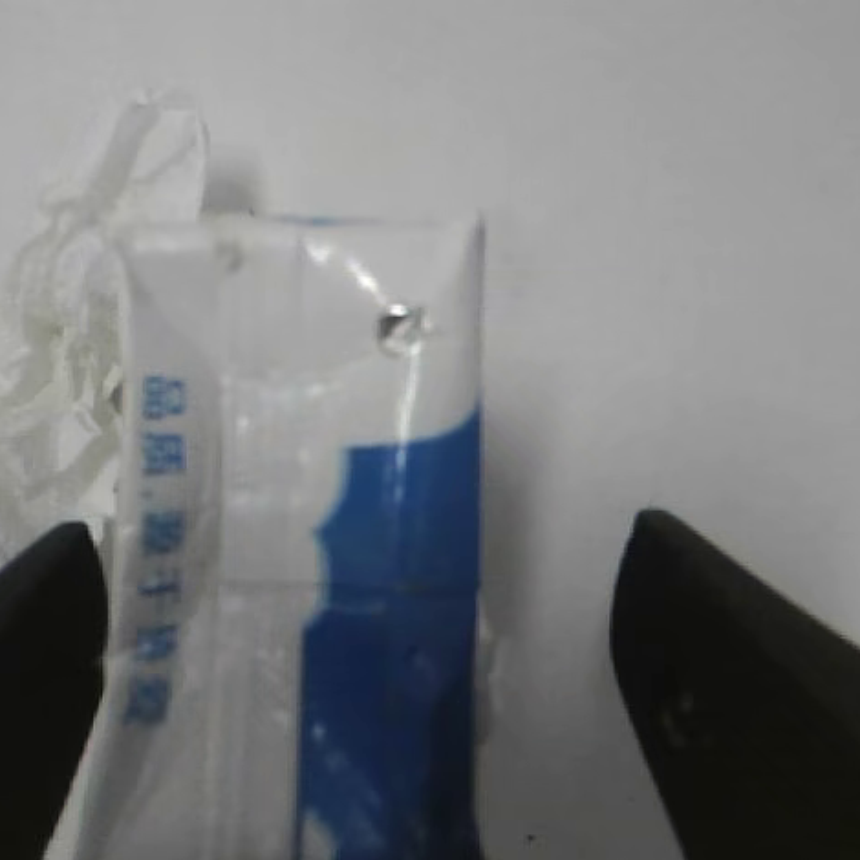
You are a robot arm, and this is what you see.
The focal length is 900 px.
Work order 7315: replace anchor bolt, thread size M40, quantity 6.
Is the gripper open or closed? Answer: The gripper is open.
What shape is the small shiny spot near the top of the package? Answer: Small and round
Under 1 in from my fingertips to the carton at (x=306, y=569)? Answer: no
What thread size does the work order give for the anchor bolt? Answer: M40
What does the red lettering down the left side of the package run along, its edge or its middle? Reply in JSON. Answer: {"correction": "The lettering is blue, not red.", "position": "along the left edge"}
